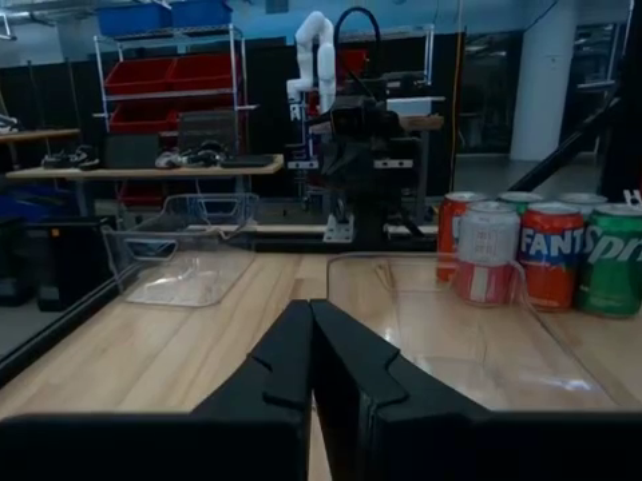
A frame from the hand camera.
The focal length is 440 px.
Measured end to end, the red can seen at [551, 222] is approximately 13 centimeters.
In the real scene, the green can seen at [619, 241] and the red can seen at [551, 222] are separated by 7 centimeters, point to point.
The estimated depth of the green can seen at [619, 241] from the camera is 46 centimeters.
